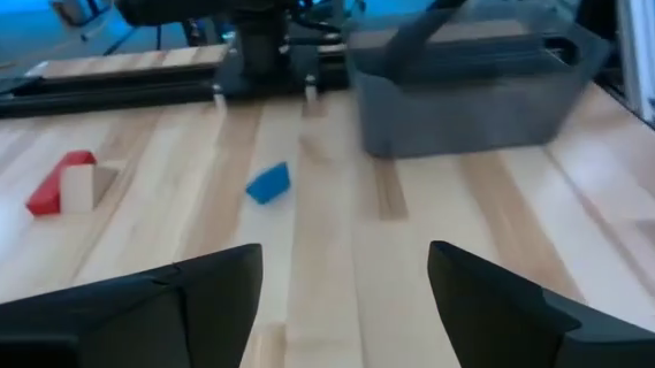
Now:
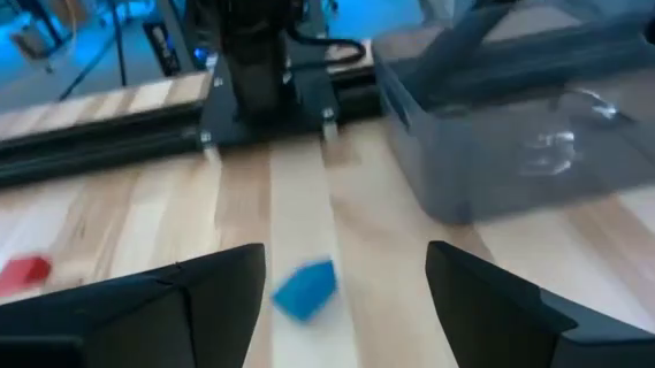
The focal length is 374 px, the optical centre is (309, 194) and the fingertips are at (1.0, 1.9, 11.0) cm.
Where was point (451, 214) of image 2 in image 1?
[380, 151]
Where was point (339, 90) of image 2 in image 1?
[322, 63]
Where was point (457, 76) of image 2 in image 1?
[410, 64]
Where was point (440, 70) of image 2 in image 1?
[396, 57]
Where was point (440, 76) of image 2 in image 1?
[398, 63]
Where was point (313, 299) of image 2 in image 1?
[273, 192]
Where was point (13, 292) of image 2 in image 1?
[71, 171]
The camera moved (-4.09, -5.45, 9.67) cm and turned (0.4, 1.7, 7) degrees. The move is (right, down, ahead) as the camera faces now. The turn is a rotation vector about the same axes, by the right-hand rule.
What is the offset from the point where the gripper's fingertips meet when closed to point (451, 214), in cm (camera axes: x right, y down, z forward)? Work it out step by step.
In image 1: (380, 151)
Lens distortion: small
With the camera's turn undone = (380, 151) rotated by (-0.4, -1.7, -7) degrees = (363, 146)
Shift in x = 363 - 451 = -88 px
Pixels from centre = 363 - 309 = 54 px
Depth = (focal length * move right - pixels from centre * move ahead) / shift = (374 * (-4.09) - 54 * 9.67) / (-88) = (-1529.66 - 522.18) / (-88) = -2051.84 / (-88) = 23.3 cm
Right of the camera = (x - centre x) * depth / focal length = (451 - 309) * 23.3 / 374 = 8.8 cm
Down from the camera = (y - centre y) * depth / focal length = (214 - 194) * 23.3 / 374 = 1.2 cm
Offset = (right, down, depth) - fingertips = (8.8, 1.2, 23.3) - (1.0, 1.9, 11.0) = (7.8, -0.7, 12.3) cm
Between the fingers? no
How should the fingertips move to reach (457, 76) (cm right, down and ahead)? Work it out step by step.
In image 1: (410, 64)
Lens distortion: small
With the camera's turn undone = (410, 64) rotated by (-0.4, -1.7, -7) degrees = (382, 57)
Shift in x = 382 - 457 = -75 px
Pixels from centre = 382 - 309 = 73 px
Depth = (focal length * move right - pixels from centre * move ahead) / shift = (374 * (-4.09) - 73 * 9.67) / (-75) = (-1529.66 - 705.91) / (-75) = -2235.57 / (-75) = 29.8 cm
Right of the camera = (x - centre x) * depth / focal length = (457 - 309) * 29.8 / 374 = 11.8 cm
Down from the camera = (y - centre y) * depth / focal length = (76 - 194) * 29.8 / 374 = -9.4 cm
Offset = (right, down, depth) - fingertips = (11.8, -9.4, 29.8) - (1.0, 1.9, 11.0) = (10.8, -11.3, 18.8) cm
Between the fingers? no
